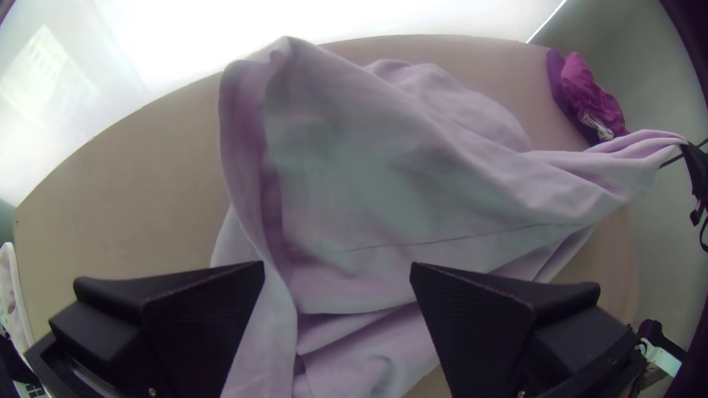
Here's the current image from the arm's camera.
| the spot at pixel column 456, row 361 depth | 0.066 m |
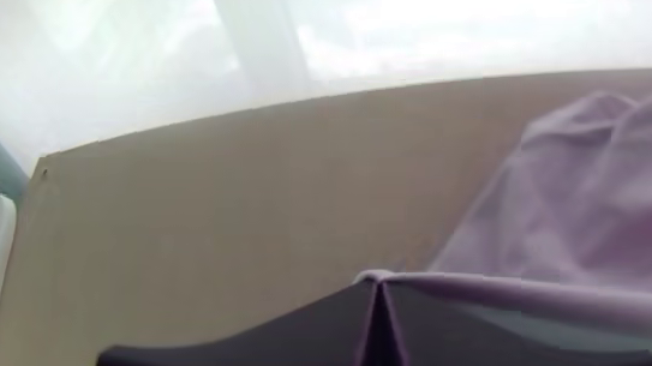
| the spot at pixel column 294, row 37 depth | 0.508 m |
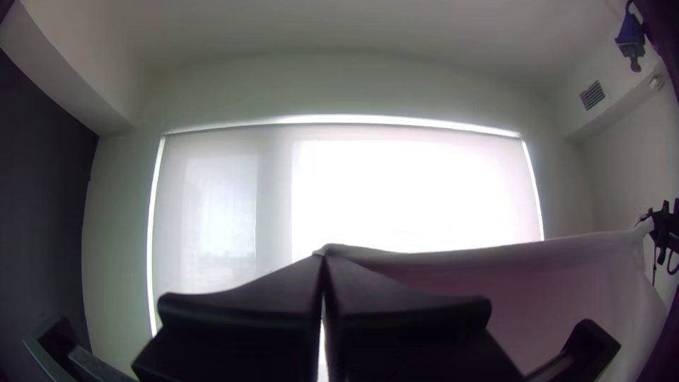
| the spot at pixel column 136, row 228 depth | 0.866 m |
